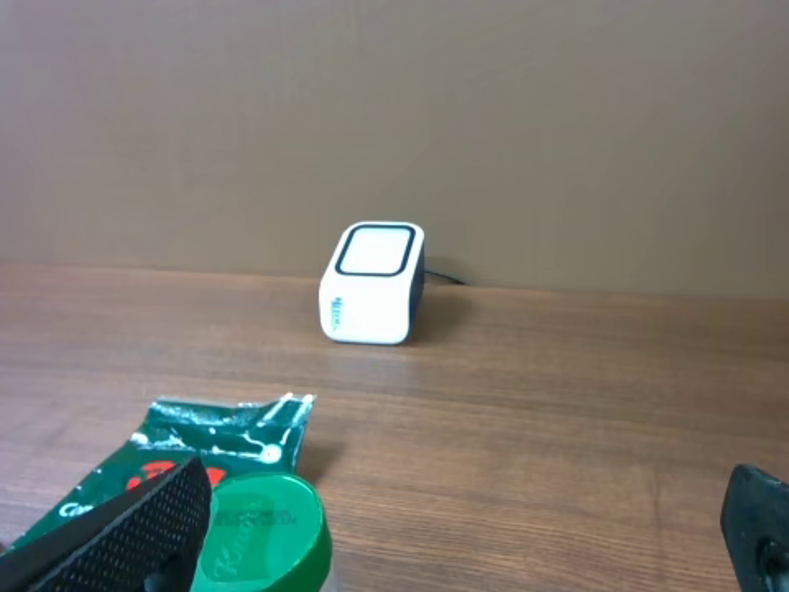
**Question:** Would lining up on the jar mean heading right? Return a boolean.
**Answer:** false

**Question:** How far must I push the gripper forward so the fingertips line up with the jar (centimetres)?
**Answer:** 4.3 cm

**Question:** vertical offset, wrist-cam image, gripper line to the jar
Use centimetres.
**Answer:** down 6.4 cm

